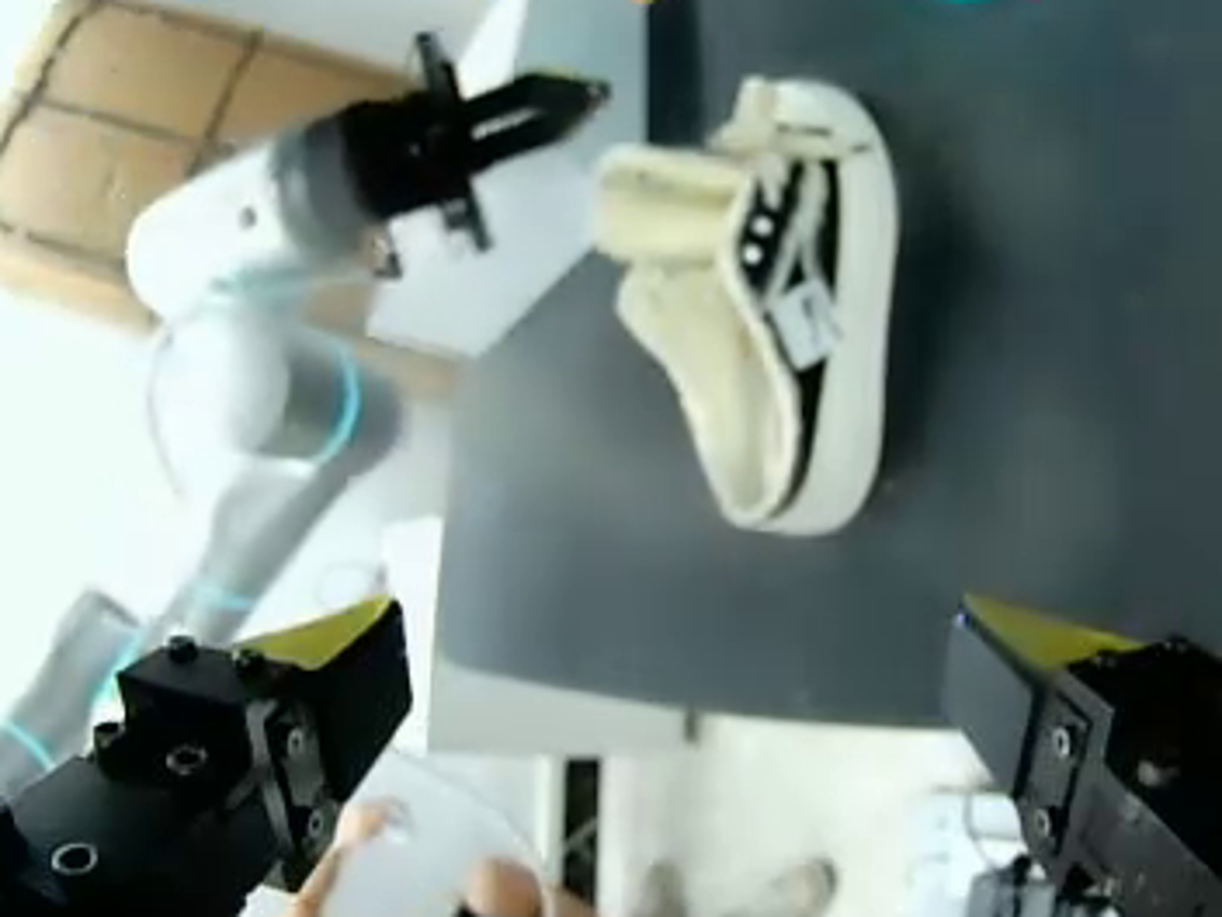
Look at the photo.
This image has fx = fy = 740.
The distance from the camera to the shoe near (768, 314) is 33.4cm.
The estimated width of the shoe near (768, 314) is 14.0cm.
